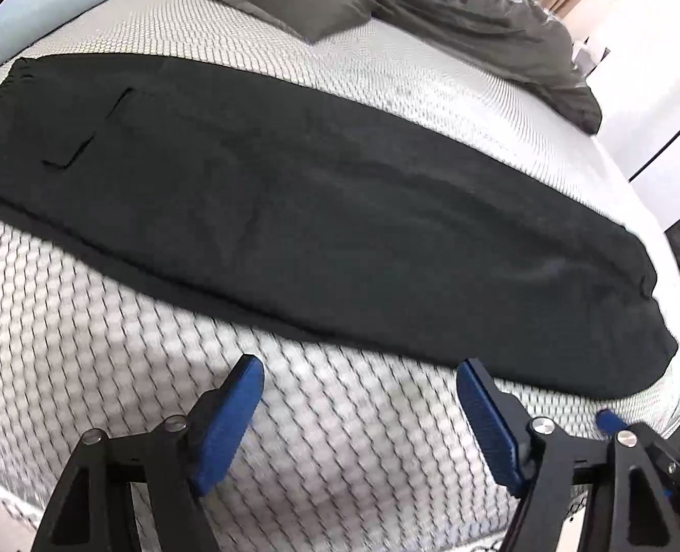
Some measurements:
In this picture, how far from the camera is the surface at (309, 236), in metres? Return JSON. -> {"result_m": 0.232}
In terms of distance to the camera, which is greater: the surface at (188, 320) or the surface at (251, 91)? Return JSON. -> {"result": "surface at (251, 91)"}
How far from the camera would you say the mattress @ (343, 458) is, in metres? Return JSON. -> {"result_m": 0.171}
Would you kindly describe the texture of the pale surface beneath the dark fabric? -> It has a repeating, mesh-like pattern of small raised cells.
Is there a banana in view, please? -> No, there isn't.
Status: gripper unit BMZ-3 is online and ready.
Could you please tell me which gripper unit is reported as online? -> Unit BMZ-3
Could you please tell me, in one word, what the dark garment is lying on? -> Mattress
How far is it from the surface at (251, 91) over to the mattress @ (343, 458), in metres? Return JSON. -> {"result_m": 0.364}
